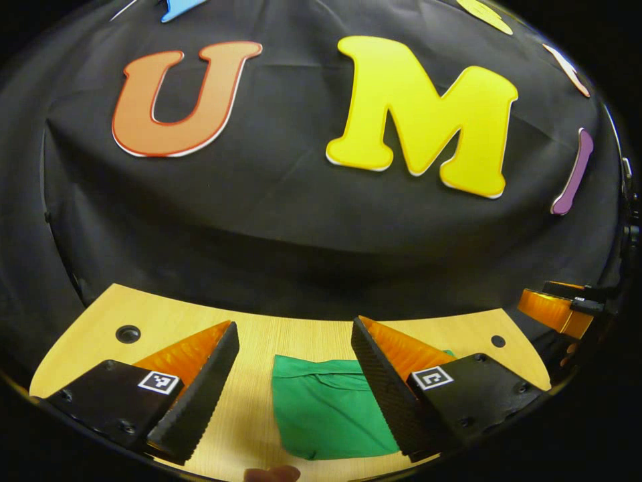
hey which is further back, the wooden table located at (283, 335) or the point at (261, 393)
the wooden table located at (283, 335)
So how far away from us is the point at (275, 87) in this picture in inches?
approximately 7.8 inches
Quick one: depth of the point at (438, 373) in inches?
approximately 2.7 inches
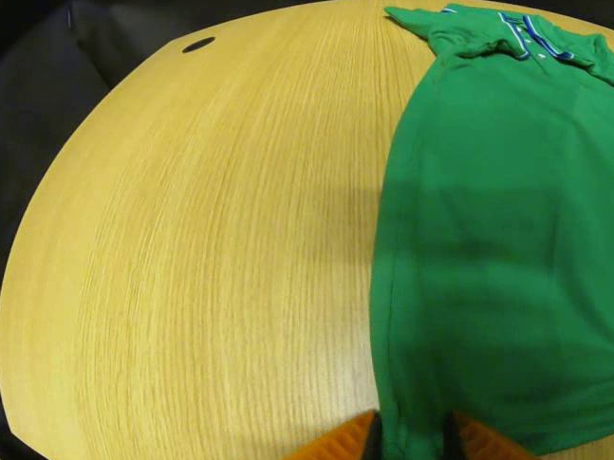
hey which is further back, the green polo shirt located at (555, 216) or the round wooden table located at (185, 245)
the round wooden table
So how far away from us is the point at (605, 167) in this picture in inches?
approximately 4.9 inches
Quick one: depth of the point at (303, 244) in inches?
approximately 6.2 inches
